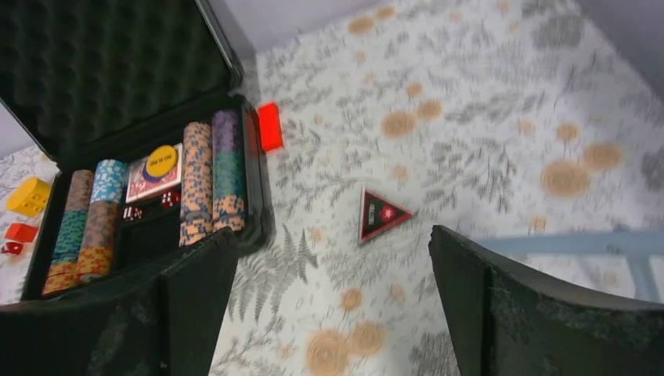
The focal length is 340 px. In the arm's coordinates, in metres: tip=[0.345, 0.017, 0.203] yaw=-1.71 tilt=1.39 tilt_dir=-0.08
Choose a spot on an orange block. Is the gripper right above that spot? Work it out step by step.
Orange block: pixel (268, 111)
Spot straight below the gripper: (403, 310)
Offset right in the image ≈ -0.155 m
Offset up in the image ≈ 0.270 m
Image right, in the arm's axes = (cos(yaw), sin(yaw)) = (cos(-1.71), sin(-1.71)) = (-0.139, -0.990)
Image up, in the arm's axes = (-sin(yaw), cos(yaw)) = (0.990, -0.139)
Move = offset right × image right + offset up × image up = -0.155 × (-0.139, -0.990) + 0.270 × (0.990, -0.139) = (0.289, 0.116) m
Goal = tip + move = (0.345, 0.017) + (0.289, 0.116) = (0.634, 0.133) m
Distance to move = √(0.289² + 0.116²) = 0.311 m
Lined up (within 0.02 m)? 0.311 ≥ 0.02, so no
